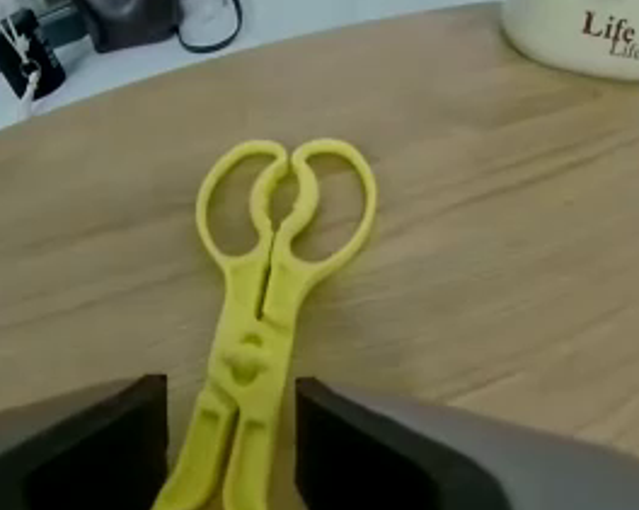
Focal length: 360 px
the spot at pixel 32,88 distance from viewpoint:
35.0 centimetres
the spot at pixel 37,252 z-depth:
15.8 centimetres
the spot at pixel 37,252 → the spot at pixel 417,146 length:
21.3 centimetres
further back: the spot at pixel 255,42 or the spot at pixel 107,327:
the spot at pixel 255,42
the spot at pixel 32,88 ↔ the spot at pixel 107,327 distance:
43.4 centimetres
true distance the spot at pixel 432,305 to the spot at pixel 52,131:
28.2 centimetres
nearest to cam (the spot at pixel 432,305|the spot at pixel 52,131):
the spot at pixel 432,305
the spot at pixel 417,146 depth value:
19.2 centimetres
